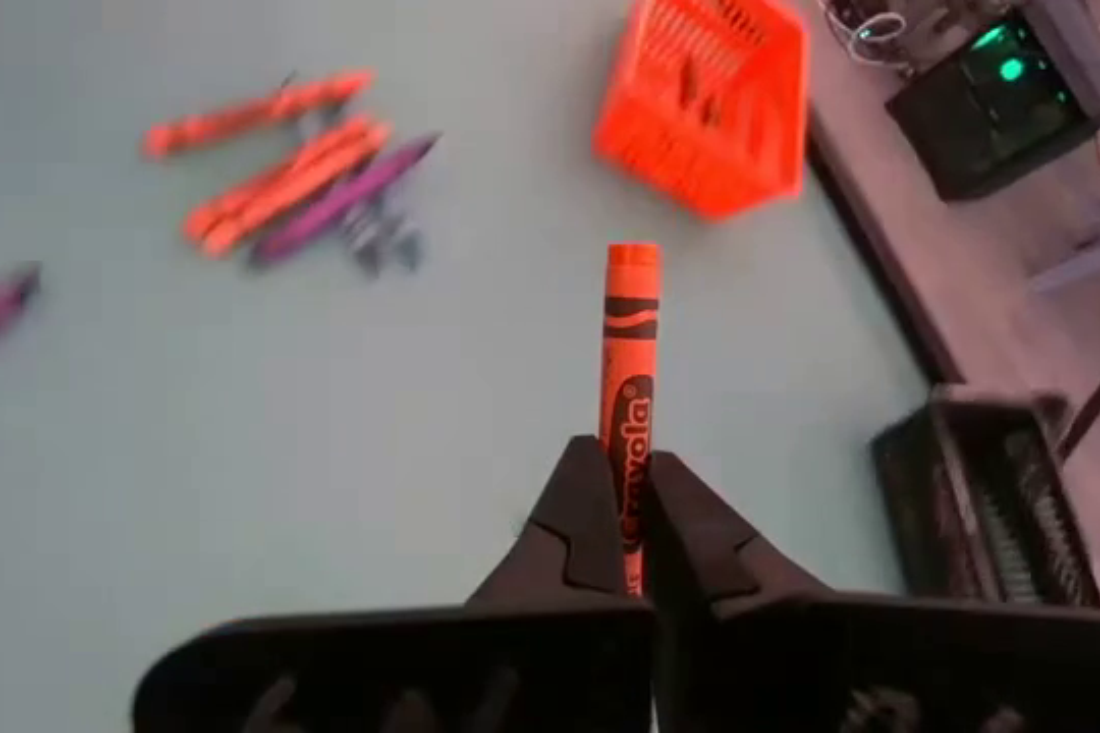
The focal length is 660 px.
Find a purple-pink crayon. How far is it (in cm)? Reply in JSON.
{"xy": [284, 243], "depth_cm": 25.2}
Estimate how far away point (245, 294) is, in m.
0.245
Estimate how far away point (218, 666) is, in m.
0.035
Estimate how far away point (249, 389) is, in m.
0.234
